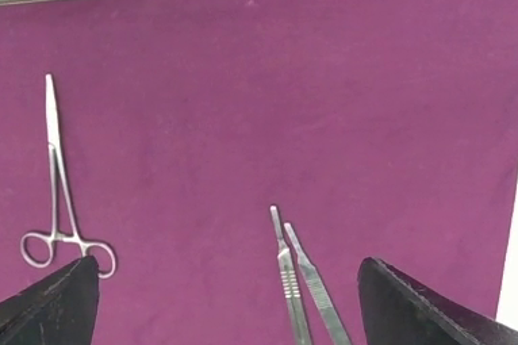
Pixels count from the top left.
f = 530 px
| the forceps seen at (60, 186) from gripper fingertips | 22.8 cm |
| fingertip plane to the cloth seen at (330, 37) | 15.5 cm |
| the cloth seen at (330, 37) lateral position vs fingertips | right 5.1 cm |
